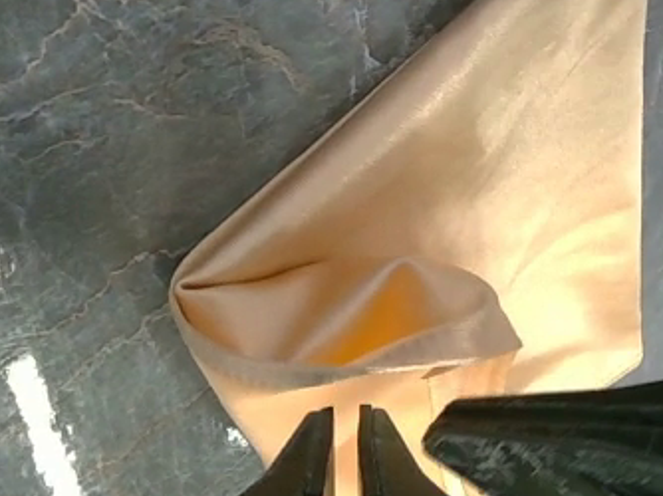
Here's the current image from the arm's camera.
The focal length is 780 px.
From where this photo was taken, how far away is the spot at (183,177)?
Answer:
15.7 centimetres
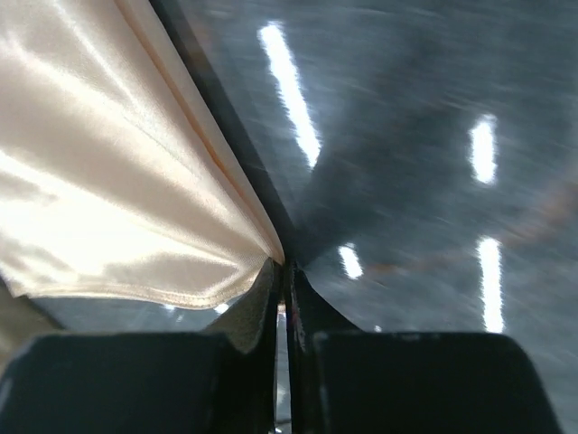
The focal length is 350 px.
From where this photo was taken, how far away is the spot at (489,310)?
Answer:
13.3 centimetres
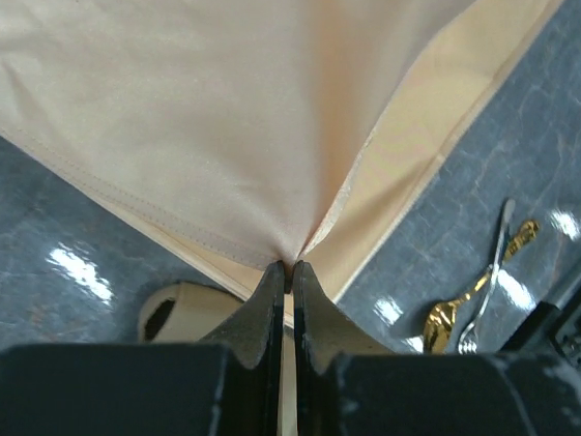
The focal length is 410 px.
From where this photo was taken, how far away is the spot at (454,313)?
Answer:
33.6 centimetres
